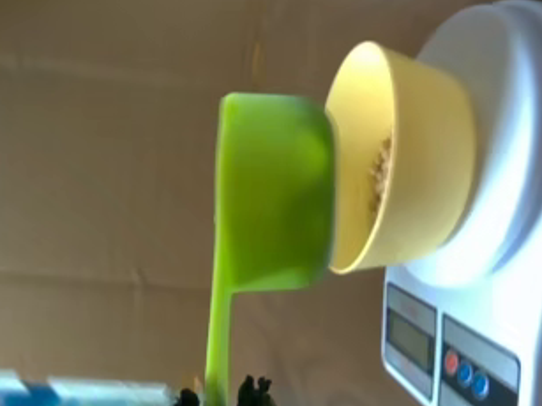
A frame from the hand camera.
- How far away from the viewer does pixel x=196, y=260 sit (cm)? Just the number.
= 108.7
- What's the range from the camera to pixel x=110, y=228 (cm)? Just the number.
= 104.7
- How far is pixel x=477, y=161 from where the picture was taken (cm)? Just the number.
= 27.1
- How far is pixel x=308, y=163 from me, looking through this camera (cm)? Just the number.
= 11.5
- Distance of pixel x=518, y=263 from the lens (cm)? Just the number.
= 26.2
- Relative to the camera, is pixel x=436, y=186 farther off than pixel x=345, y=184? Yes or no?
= No
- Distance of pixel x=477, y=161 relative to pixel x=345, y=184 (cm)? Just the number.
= 10.2
